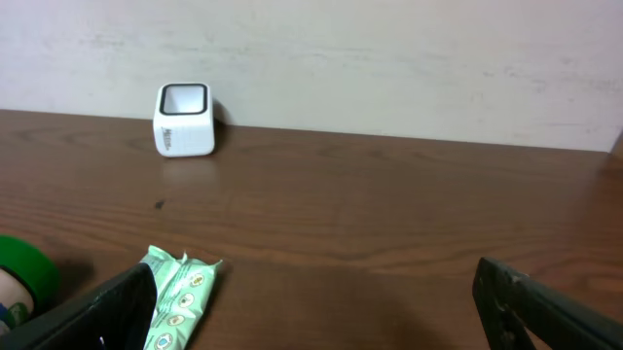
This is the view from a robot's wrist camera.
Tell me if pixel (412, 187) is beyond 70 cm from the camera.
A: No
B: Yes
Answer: A: No
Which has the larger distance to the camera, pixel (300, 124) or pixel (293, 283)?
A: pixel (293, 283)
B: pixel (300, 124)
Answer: B: pixel (300, 124)
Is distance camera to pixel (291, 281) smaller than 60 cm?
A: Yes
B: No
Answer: A: Yes
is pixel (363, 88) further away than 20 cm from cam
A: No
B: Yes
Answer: B: Yes
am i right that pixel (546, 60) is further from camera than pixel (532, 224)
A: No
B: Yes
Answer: B: Yes
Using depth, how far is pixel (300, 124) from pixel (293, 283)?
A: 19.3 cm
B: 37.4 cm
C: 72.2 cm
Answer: B: 37.4 cm
